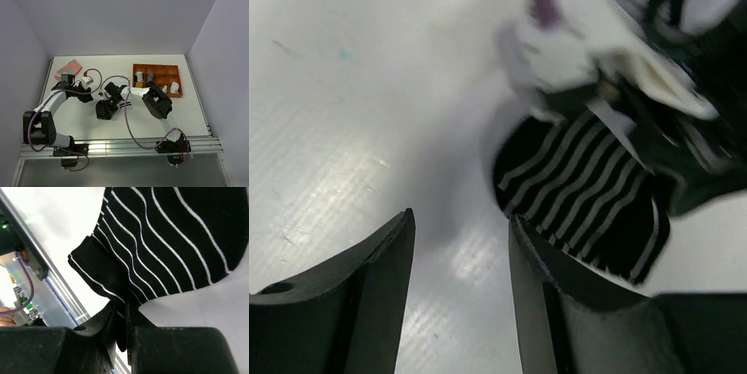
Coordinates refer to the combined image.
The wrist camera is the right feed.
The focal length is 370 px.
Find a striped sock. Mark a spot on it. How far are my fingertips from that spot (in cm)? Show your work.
Where the fingertips would meet: at (460, 221), depth ≈ 14.9 cm
Striped sock: at (579, 189), depth ≈ 24.1 cm
Ahead = object depth − fingertip depth = 24.1 − 14.9 = 9.2 cm
Right of the fingertips ≈ 7.4 cm
Down from the fingertips ≈ -1.0 cm
Distance = √(ahead² + right² + down²) = √(9.2² + 7.4² + (-1.0)²) = 11.8 cm
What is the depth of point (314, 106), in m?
0.216
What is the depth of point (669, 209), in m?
0.230
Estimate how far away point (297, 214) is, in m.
0.217
